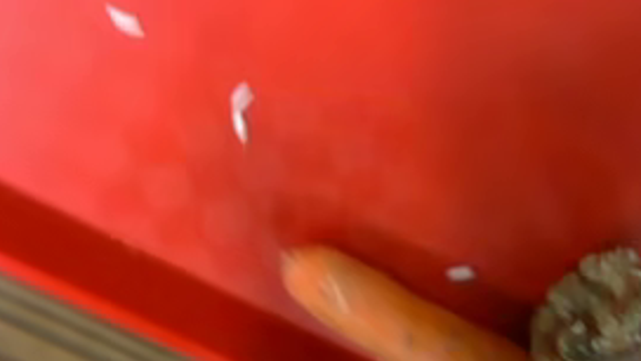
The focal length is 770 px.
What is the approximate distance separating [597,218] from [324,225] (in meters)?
0.08

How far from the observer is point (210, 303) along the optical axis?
22.1 centimetres

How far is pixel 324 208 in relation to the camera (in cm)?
21.5

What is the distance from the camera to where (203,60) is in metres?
0.20

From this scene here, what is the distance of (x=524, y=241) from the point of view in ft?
0.73

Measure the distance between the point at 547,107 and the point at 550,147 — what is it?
1.2 cm

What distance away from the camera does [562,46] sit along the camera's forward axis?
0.20m

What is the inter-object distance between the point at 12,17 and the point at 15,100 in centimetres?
2.0

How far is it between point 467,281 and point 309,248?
5.1 cm

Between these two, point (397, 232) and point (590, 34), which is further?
point (397, 232)

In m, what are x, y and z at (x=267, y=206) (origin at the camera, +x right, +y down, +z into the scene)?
(-0.014, 0.007, 0.214)

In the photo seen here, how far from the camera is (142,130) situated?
20.3 cm

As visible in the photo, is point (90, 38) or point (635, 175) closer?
point (90, 38)

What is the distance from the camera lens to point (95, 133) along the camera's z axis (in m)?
0.20

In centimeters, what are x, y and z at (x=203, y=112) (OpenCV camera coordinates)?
(-2.9, -1.7, 20.2)

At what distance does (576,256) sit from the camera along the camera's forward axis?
22.7 centimetres

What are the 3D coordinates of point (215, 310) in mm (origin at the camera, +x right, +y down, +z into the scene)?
(-29, 37, 222)

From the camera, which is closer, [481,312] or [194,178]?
[194,178]

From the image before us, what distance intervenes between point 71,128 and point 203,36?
0.135ft

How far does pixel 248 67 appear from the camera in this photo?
0.20 metres

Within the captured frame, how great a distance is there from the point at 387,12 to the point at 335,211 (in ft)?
0.18
